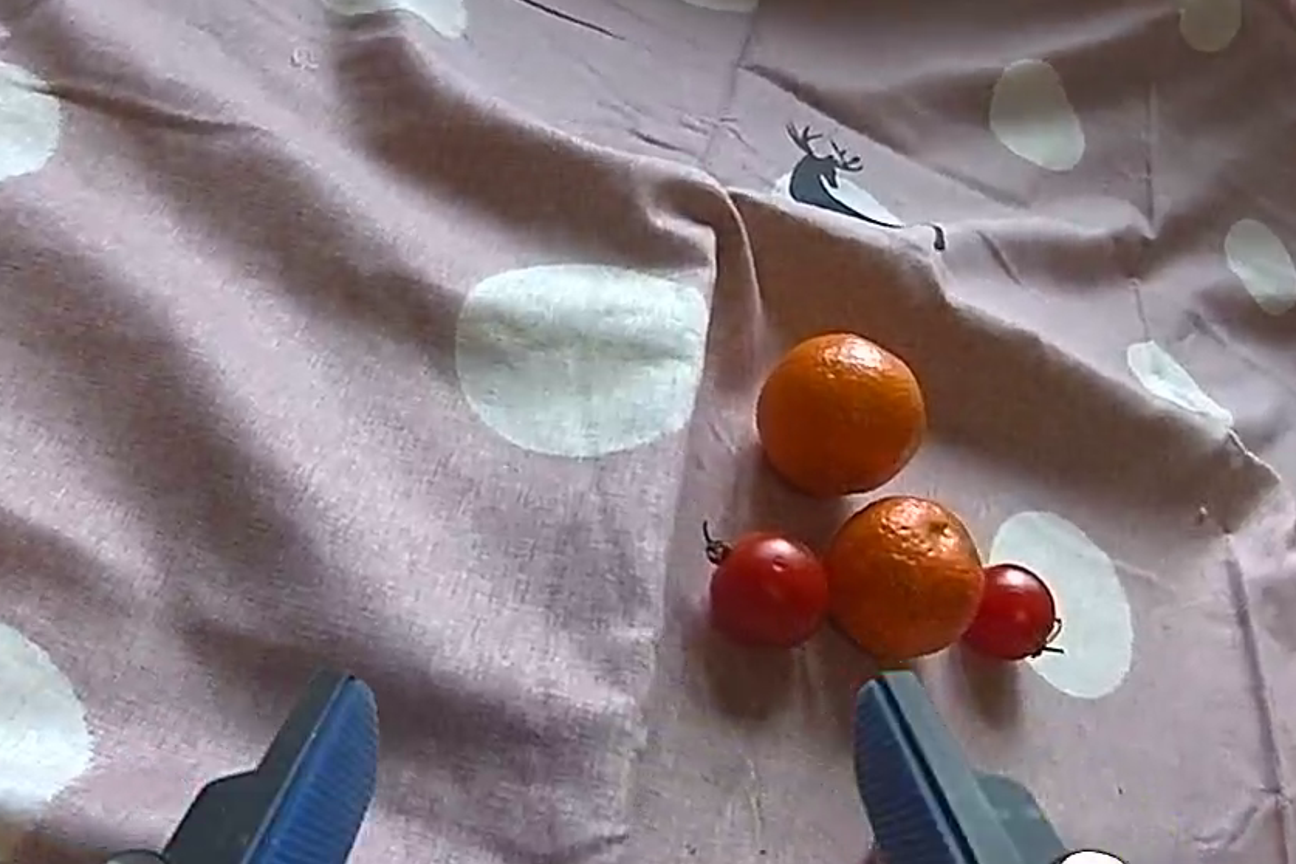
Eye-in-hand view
Give me the width of the orange near (838, 411), please. [cm]
4.5 centimeters
Give the depth of the orange near (838, 411) relative to the camera. [cm]
24.8 centimeters
How far is the pink polka-dot cloth near (304, 216) from where the picture was taken, in cm?
24.0 centimeters
